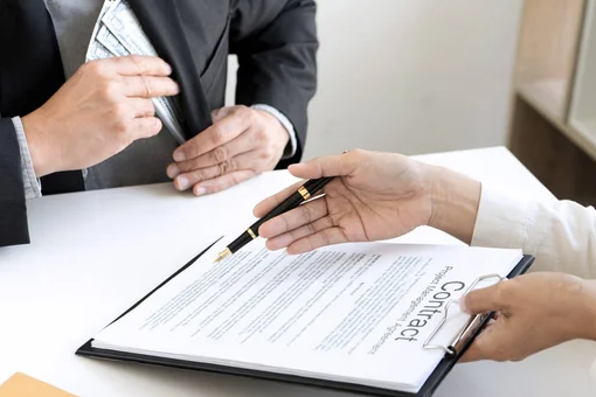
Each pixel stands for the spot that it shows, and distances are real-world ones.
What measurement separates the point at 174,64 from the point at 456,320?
0.60 m

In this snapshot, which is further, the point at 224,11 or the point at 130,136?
the point at 224,11

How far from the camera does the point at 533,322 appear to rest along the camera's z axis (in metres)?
0.83

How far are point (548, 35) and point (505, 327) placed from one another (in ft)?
5.12

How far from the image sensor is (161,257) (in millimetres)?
1090

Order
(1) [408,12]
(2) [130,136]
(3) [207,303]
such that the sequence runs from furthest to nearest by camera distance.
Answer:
(1) [408,12] → (2) [130,136] → (3) [207,303]

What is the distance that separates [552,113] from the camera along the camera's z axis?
7.06 feet

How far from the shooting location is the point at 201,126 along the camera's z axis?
131cm

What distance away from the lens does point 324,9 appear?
2292 millimetres

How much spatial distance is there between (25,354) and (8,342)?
3 centimetres

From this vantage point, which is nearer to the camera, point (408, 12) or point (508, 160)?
point (508, 160)

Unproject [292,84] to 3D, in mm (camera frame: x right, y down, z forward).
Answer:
(-9, -197, 1479)

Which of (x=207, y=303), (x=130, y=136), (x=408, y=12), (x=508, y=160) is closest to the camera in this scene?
(x=207, y=303)

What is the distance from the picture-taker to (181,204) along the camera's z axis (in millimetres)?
1224

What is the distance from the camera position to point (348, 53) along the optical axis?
2.38m

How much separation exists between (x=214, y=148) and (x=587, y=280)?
0.61 m

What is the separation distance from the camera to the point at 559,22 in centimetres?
222

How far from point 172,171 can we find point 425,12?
132 centimetres

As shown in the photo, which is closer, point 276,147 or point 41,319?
point 41,319

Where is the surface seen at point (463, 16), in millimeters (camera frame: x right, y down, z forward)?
(467, -514, 2408)

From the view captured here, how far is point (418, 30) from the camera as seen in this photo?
2396mm

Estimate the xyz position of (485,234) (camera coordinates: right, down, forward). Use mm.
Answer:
(234, 44, 1067)

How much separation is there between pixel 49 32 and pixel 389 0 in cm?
132
